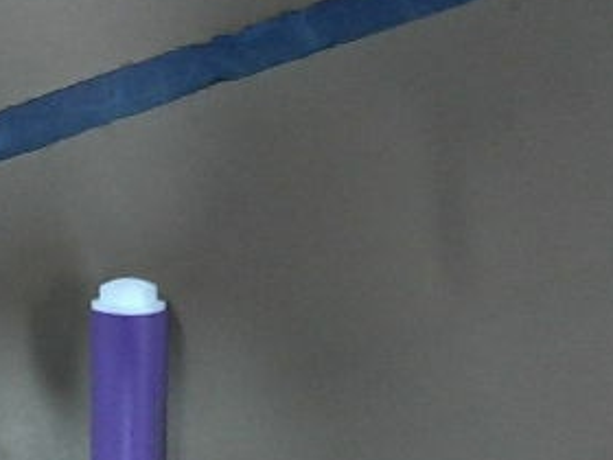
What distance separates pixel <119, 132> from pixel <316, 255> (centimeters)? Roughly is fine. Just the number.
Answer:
5
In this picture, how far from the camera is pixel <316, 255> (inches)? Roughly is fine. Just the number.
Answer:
9
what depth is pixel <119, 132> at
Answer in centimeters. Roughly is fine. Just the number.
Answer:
21
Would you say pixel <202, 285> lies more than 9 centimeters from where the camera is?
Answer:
Yes.
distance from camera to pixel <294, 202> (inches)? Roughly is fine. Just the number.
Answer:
9
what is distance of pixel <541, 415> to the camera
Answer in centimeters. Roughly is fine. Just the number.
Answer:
23
